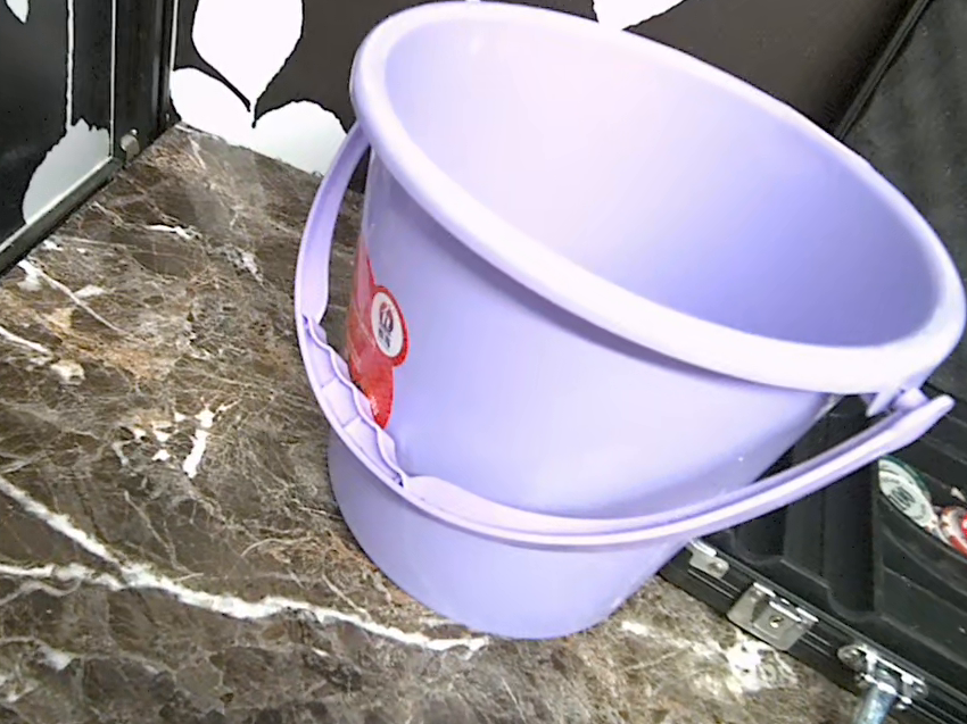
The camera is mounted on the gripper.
If the robot picked up the black case seen at [819, 593], which horizontal direction would it need to carry it to reach the lilac bucket seen at [645, 272]?
Left.

Answer up or down. In the frame, which way is the black case seen at [819, 593] from the lilac bucket seen at [645, 272]?
Down.

Is the width of the lilac bucket seen at [645, 272] shorter than 10 cm? (Y/N)
N.

